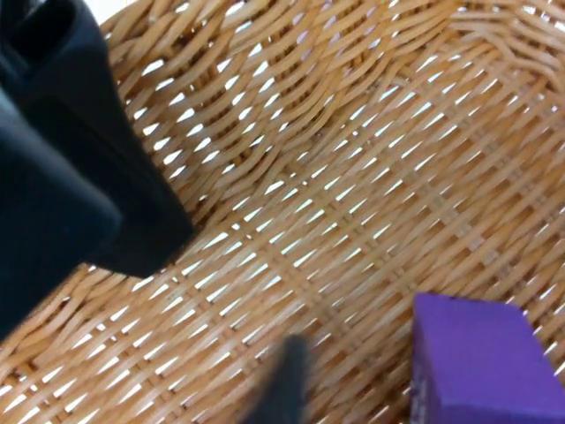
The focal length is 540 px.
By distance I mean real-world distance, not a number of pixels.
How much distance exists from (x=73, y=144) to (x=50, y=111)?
1.0cm

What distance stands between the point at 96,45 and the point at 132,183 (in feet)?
0.126

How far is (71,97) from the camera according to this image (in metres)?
0.124

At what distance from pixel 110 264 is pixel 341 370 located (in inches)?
3.13

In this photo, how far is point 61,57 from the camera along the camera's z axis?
117 mm

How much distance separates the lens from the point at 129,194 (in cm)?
14.9

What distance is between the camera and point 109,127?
5.27 inches

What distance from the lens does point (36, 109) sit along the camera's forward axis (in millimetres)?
121

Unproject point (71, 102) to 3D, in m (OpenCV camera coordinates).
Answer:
(-0.048, -0.029, 0.124)

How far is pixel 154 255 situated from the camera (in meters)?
0.168

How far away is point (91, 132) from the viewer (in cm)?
13.3

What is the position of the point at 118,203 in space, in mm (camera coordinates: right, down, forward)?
(-45, -7, 148)

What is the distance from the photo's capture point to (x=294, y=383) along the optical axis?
92mm

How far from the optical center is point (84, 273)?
0.192m

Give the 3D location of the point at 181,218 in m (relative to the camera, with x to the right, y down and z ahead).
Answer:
(-0.031, -0.003, 0.168)
